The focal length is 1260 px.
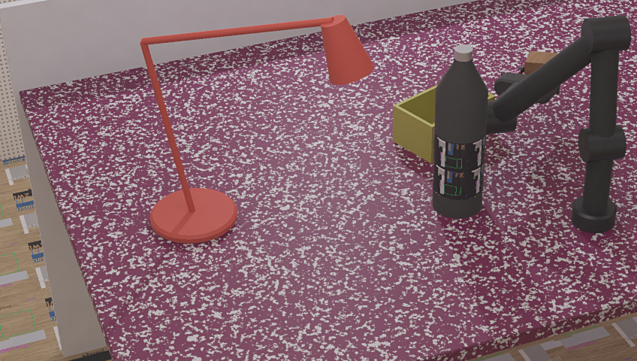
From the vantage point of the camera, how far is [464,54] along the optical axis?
2054 mm

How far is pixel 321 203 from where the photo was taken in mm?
2253

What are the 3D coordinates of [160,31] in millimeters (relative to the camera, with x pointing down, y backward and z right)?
(-314, -2658, -333)

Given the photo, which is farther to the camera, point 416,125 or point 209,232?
point 416,125

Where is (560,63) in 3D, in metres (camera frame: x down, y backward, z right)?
(-0.191, -2.067, 0.397)

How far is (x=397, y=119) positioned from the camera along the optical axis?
237.8cm

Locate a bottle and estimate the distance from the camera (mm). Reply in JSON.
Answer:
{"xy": [460, 138], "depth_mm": 2111}

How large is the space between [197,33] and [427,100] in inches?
23.24

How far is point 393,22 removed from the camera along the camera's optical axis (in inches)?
111.31

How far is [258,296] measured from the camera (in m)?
2.041

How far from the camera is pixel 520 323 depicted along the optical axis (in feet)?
6.465

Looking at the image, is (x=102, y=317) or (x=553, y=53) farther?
(x=553, y=53)

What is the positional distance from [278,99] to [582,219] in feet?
2.329

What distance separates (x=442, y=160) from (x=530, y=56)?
1.180 feet

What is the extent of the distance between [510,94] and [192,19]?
80.9 cm

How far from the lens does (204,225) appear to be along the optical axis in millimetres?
2177

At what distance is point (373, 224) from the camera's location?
7.204 feet

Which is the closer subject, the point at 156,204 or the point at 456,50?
the point at 456,50
